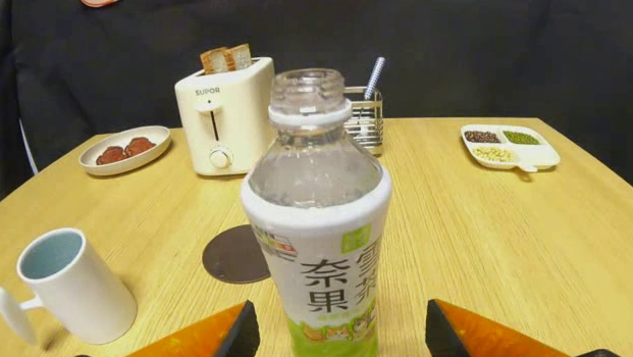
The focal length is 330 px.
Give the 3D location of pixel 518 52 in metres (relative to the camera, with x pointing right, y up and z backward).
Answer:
(0.415, 0.301, -0.556)

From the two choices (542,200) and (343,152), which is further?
(542,200)

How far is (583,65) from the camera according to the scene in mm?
528

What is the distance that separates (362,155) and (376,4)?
1.920 feet

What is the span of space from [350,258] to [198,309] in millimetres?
214

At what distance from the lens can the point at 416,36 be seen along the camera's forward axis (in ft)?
1.91

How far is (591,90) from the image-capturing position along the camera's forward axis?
21.70 inches

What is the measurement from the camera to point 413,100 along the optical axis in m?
0.66

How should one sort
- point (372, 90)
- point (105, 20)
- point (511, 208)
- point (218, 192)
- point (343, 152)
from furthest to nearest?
point (105, 20) > point (372, 90) > point (218, 192) > point (511, 208) > point (343, 152)

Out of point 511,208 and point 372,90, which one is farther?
point 372,90

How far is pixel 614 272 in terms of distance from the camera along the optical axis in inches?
8.88

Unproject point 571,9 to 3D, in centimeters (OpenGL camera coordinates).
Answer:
(53.9, 41.8, -46.8)

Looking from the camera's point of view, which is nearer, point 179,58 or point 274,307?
point 274,307

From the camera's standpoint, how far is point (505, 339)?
0.10m

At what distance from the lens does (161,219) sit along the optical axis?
39.5 cm

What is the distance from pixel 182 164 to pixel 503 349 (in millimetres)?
535

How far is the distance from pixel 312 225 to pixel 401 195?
1.022ft

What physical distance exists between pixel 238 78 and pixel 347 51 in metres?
0.31

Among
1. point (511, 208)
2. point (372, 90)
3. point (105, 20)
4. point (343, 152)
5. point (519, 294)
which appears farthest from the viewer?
point (105, 20)

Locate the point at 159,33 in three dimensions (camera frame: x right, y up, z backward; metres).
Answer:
(-0.381, 0.390, -0.662)

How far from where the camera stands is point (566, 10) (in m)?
0.47

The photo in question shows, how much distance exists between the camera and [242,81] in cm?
41.0

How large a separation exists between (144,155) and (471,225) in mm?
523
